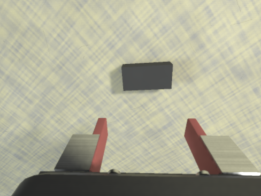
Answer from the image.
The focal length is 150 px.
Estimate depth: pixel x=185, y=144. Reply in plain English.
That's 26.4 centimeters.
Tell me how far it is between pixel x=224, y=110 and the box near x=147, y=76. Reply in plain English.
About 13.7 centimeters, straight-line.
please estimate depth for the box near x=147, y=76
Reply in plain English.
19.6 centimeters, roughly.
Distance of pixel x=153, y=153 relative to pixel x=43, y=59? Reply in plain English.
23.5 centimeters or so.
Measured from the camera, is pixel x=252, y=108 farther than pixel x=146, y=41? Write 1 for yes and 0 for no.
1
